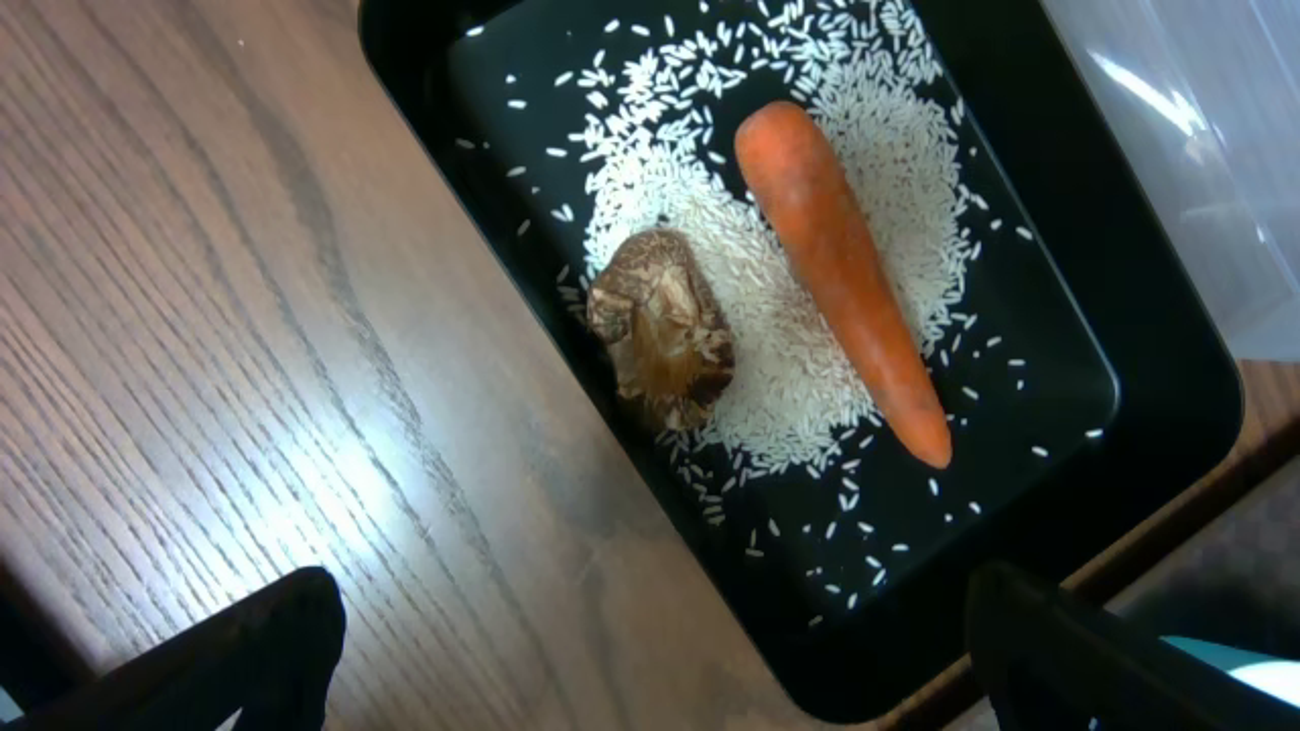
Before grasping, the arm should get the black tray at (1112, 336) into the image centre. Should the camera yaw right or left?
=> right
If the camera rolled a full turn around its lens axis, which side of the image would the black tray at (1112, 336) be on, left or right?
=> right
